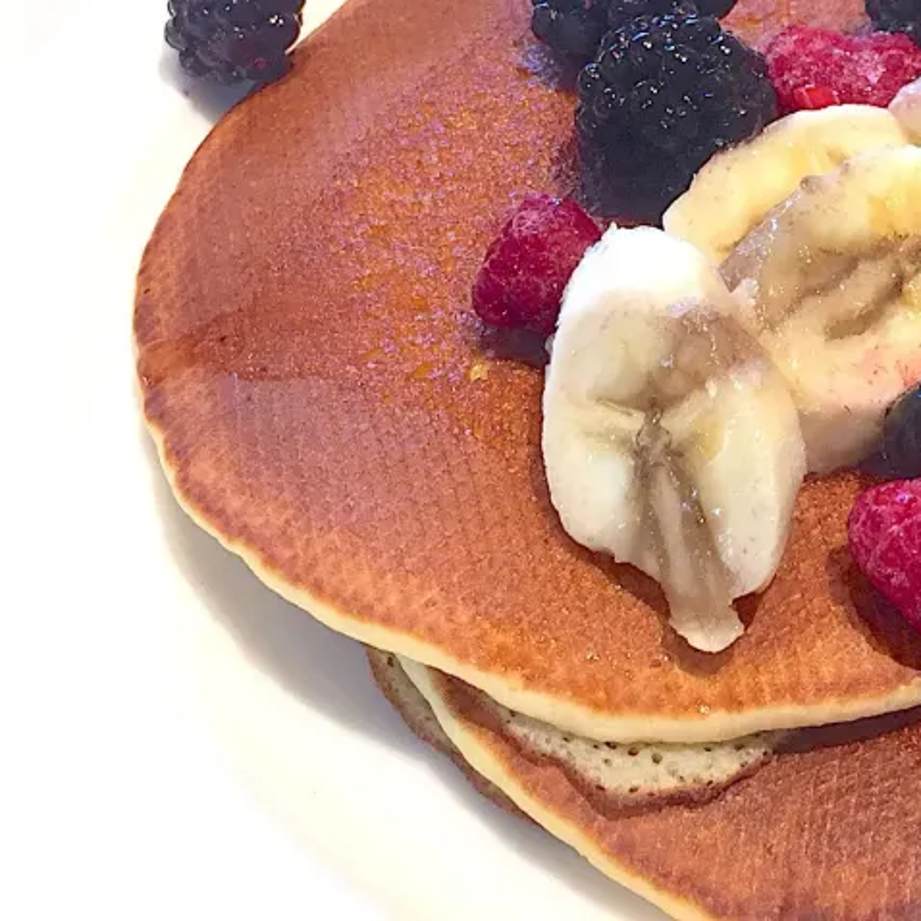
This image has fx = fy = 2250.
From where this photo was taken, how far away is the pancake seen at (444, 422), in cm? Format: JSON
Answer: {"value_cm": 23.5}
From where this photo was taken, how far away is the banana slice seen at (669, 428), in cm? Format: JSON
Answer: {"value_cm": 21.9}
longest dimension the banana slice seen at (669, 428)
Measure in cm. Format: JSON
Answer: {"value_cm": 4.2}
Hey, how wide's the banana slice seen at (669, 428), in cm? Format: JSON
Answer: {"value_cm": 2.5}
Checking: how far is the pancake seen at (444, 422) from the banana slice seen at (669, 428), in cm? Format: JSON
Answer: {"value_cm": 2.8}
